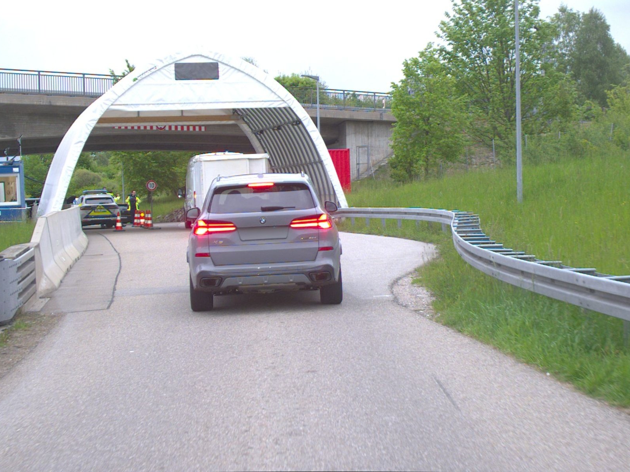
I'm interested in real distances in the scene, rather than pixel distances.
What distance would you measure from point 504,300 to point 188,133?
58.6m

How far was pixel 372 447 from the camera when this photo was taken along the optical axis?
821 cm

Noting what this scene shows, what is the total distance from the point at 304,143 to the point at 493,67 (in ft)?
51.9

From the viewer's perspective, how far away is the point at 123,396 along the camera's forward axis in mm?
10822

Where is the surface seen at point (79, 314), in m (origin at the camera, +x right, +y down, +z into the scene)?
(-3.21, 1.07, 18.44)

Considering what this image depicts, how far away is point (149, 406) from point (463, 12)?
57.4 metres

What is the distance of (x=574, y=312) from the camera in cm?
1229

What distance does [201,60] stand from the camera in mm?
48928

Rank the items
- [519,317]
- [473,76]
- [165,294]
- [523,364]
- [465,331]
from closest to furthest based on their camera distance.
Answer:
1. [523,364]
2. [519,317]
3. [465,331]
4. [165,294]
5. [473,76]

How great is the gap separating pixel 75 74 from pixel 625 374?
58.5 meters

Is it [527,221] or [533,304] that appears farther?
[527,221]

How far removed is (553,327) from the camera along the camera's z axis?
12.2m

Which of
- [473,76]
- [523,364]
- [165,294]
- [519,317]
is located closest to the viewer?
[523,364]

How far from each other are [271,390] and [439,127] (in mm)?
50234

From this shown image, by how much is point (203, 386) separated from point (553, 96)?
54.8 metres

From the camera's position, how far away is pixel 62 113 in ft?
222

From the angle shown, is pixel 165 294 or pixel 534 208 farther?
pixel 534 208

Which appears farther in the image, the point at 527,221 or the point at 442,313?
the point at 527,221

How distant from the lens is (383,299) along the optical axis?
737 inches

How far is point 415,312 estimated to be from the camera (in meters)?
16.6

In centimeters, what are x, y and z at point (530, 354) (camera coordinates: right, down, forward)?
(189, 103, 1183)

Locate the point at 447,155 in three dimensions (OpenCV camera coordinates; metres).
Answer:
(5.84, -3.51, 59.50)

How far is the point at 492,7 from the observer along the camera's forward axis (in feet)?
214
